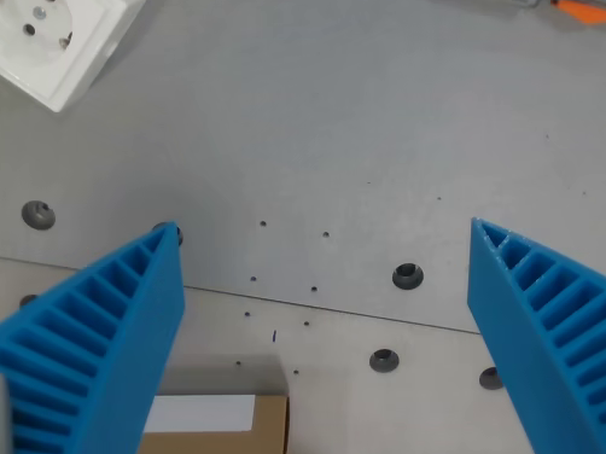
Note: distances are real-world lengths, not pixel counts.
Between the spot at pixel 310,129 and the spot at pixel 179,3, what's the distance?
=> roughly 9.0 centimeters
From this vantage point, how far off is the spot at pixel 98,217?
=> roughly 41.1 centimeters
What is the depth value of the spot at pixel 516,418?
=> roughly 46.8 centimeters
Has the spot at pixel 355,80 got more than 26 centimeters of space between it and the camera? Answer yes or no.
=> yes
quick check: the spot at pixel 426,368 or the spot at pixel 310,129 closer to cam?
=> the spot at pixel 310,129
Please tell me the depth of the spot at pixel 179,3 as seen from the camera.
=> roughly 36.1 centimeters
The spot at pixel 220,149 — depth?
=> roughly 39.3 centimeters
